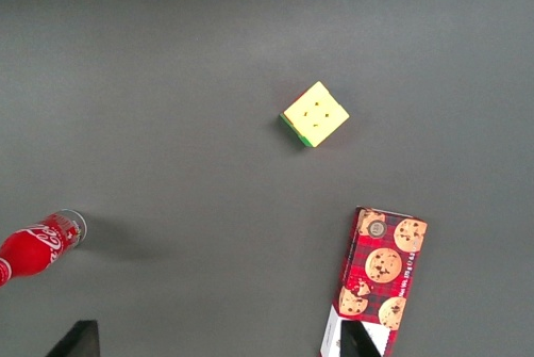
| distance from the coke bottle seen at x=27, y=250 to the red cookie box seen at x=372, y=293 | 16.6 inches |
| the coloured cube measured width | 2.4 inches |
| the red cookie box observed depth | 21.3 inches |
